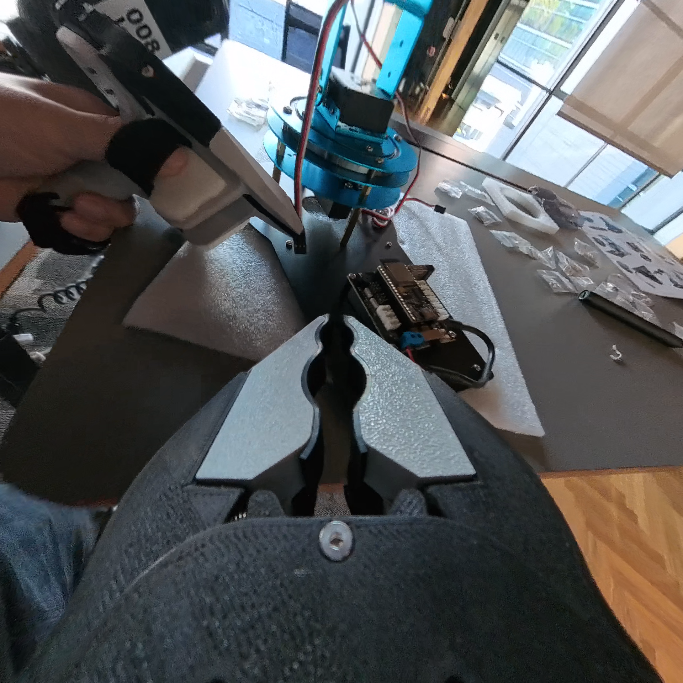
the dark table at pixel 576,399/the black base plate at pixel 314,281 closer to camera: the black base plate
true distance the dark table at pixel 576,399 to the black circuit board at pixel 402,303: 7.9 inches
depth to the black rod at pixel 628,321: 15.3 inches
